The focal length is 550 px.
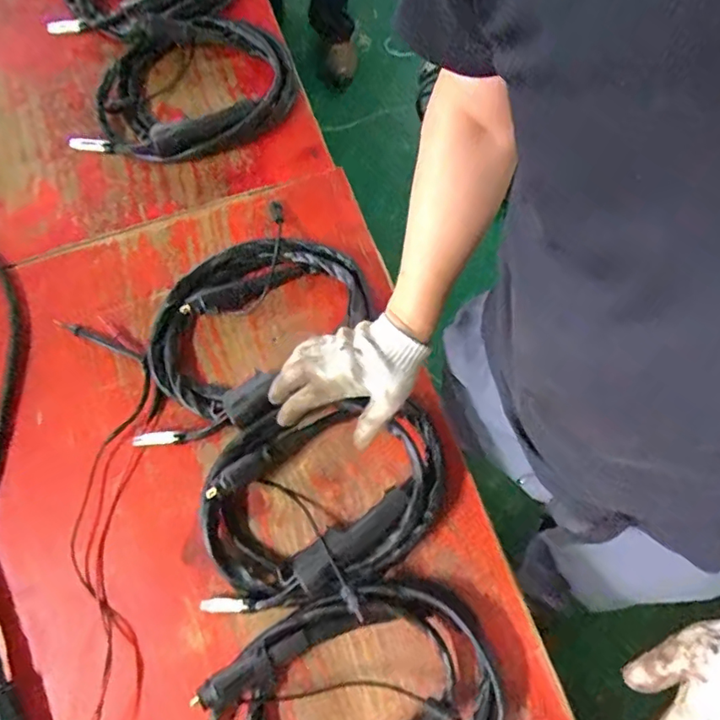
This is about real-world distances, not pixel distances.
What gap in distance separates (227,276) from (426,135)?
36.0 cm

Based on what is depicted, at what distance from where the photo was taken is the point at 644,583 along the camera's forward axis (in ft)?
1.79

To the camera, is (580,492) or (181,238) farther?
(181,238)

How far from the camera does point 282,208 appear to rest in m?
0.80

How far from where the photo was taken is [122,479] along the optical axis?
27.41 inches

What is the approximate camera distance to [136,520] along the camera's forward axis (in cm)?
68.5

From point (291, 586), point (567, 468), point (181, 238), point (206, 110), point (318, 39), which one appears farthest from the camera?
point (318, 39)

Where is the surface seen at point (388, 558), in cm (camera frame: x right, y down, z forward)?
(3.3, 23.0, 63.9)

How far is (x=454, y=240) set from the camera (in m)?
0.55

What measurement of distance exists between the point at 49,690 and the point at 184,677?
0.16 metres

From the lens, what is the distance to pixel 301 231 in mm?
775

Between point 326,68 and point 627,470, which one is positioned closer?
point 627,470

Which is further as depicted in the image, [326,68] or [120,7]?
[326,68]

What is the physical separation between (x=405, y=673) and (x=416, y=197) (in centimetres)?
51.9

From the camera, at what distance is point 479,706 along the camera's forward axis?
1.913 ft

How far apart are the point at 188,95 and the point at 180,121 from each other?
0.205 ft

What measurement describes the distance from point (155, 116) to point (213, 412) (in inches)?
19.03

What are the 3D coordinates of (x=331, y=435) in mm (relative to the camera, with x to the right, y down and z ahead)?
(-37, 97, 713)

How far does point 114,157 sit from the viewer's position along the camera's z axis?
82.6 centimetres

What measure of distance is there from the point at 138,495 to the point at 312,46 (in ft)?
4.82

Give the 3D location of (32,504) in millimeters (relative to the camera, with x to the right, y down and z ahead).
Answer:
(-405, 179, 685)

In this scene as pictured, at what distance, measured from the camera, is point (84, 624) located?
65.0cm

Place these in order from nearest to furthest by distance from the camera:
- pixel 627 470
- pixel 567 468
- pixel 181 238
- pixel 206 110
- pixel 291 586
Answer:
pixel 627 470, pixel 567 468, pixel 291 586, pixel 181 238, pixel 206 110
